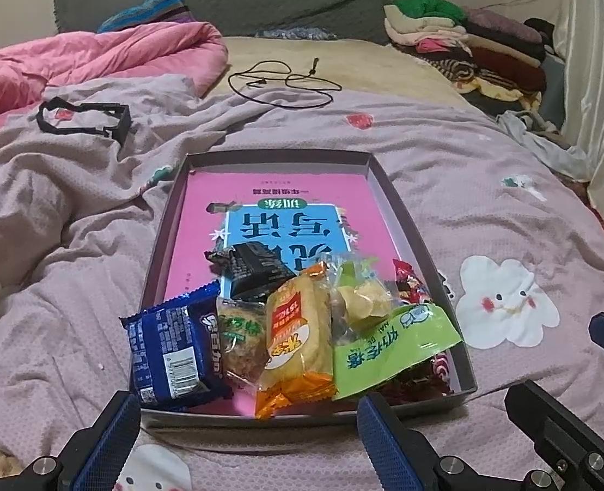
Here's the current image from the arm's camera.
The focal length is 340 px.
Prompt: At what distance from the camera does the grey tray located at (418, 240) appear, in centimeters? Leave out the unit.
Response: 29.3

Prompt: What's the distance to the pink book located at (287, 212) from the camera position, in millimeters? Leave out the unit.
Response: 343

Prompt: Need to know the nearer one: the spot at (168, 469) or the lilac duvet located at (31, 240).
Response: spot at (168, 469)

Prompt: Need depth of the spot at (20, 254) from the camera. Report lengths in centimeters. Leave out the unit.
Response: 25.5

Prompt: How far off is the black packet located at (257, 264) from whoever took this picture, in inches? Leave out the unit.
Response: 9.7

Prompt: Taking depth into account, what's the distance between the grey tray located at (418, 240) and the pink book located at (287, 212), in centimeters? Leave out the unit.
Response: 13.2

